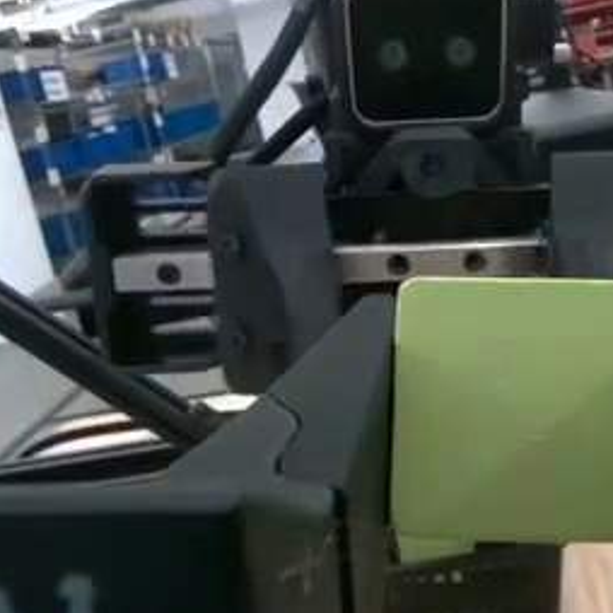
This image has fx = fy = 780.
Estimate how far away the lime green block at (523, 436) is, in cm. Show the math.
True span ~ 2.9 cm
Edges: (522, 542), (526, 281)
Span in the image = sqrt((526 - 522)**2 + (542 - 281)**2) = 261 px
Distance = focal length * true span / span in the image = 780 * 2.9 / 261 = 8.7 cm
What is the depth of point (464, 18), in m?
0.210
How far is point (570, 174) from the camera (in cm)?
18.4
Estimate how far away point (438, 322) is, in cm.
9.1
